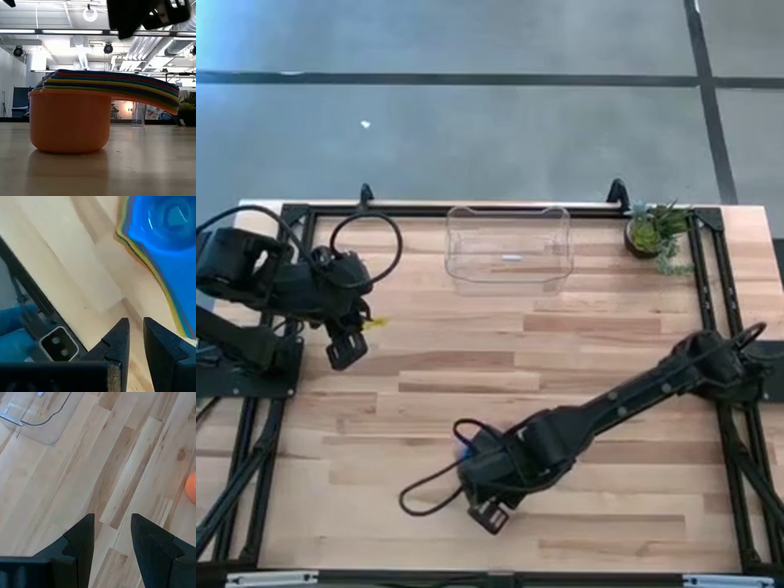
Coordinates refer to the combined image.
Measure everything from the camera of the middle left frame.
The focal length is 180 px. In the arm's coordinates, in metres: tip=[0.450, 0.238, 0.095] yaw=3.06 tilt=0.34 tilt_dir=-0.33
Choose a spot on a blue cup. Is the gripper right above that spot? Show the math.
Blue cup: pixel (177, 223)
Going straight down, the gripper lands at: (159, 288)
Gap right in the picture: about 0.017 m
Gap up in the picture: about 0.062 m
Picture right, in the arm's axes = (cos(yaw), sin(yaw)) = (cos(3.06), sin(3.06)) = (-0.997, 0.082)
Picture up, in the arm's axes = (-sin(yaw), cos(yaw)) = (-0.082, -0.997)
Move = gap right * picture right + gap up * picture up = 0.017 * (-0.997, 0.082) + 0.062 * (-0.082, -0.997) = (-0.022, -0.060) m
New position = tip + move = (0.450, 0.238) + (-0.022, -0.060) = (0.428, 0.178) m
Length of the move = sqrt((-0.022)^2 + (-0.060)^2) = 0.064 m
Lined up (within 0.02 m)? 0.064 >= 0.02, so no
